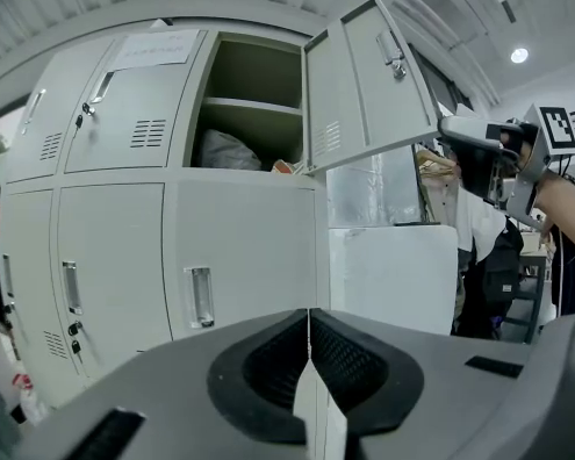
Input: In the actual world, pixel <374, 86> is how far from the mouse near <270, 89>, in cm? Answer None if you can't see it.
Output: None
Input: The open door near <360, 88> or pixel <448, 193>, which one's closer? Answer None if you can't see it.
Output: open door near <360, 88>
